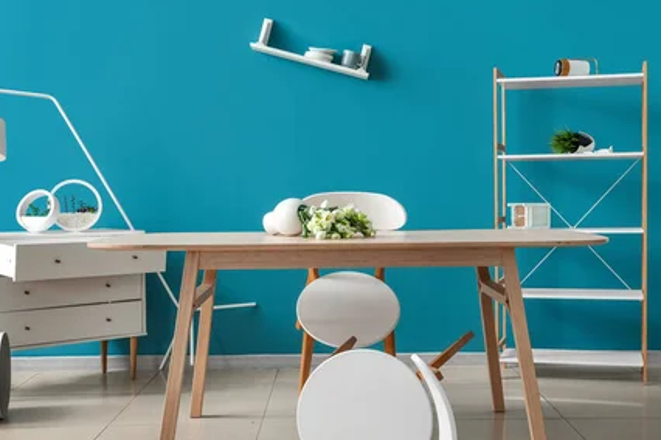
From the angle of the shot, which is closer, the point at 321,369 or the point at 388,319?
the point at 321,369

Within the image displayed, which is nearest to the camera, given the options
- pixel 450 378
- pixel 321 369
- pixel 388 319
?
pixel 321 369

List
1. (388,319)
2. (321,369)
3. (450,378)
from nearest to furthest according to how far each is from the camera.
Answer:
(321,369)
(388,319)
(450,378)

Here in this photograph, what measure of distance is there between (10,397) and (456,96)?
7.29 feet

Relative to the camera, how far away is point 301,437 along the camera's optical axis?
215 cm

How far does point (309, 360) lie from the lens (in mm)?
3104

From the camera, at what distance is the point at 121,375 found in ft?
12.6

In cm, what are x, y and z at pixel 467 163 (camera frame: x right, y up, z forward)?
(61, 25, 396)

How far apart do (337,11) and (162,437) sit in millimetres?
2250

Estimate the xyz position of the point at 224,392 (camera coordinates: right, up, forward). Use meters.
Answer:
(-0.41, -0.67, 3.44)

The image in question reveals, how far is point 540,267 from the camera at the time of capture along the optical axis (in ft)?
12.9

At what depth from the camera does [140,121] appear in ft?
13.1

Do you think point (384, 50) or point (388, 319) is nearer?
point (388, 319)

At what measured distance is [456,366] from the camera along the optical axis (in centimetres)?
391

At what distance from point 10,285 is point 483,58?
7.23 ft

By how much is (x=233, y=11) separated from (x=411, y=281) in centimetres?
144

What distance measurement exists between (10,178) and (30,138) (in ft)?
0.65

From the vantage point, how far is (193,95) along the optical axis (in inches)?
157

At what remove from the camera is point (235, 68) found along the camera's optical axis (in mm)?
3993

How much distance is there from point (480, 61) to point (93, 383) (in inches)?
85.2

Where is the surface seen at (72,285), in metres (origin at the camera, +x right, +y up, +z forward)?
(-1.02, -0.26, 3.56)

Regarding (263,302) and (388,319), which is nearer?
(388,319)

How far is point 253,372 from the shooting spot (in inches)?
152
